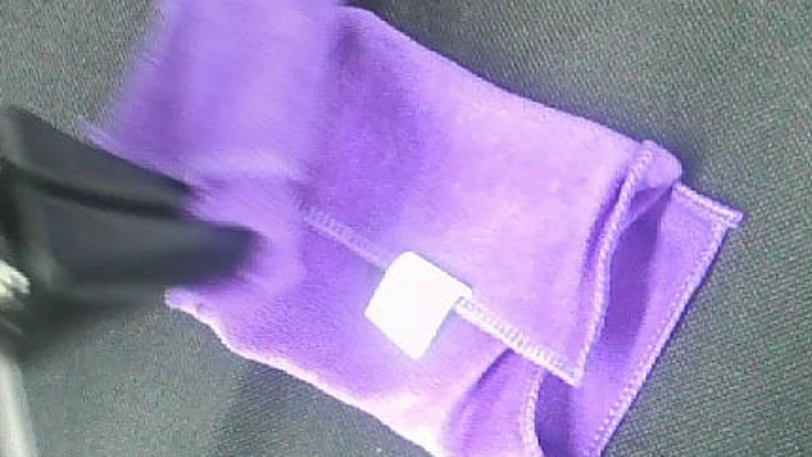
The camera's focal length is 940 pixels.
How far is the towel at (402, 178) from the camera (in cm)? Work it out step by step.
True size: about 11.4 cm
Opposite edges: (283, 366), (471, 72)
Size in the image = sqrt((471 - 283)^2 + (366 - 72)^2) = 349 px
Depth = focal length * true size / size in the image = 940 * 11.4 / 349 = 30.7 cm
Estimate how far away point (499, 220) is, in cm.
29.2
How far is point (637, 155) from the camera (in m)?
0.285
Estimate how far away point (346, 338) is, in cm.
31.0
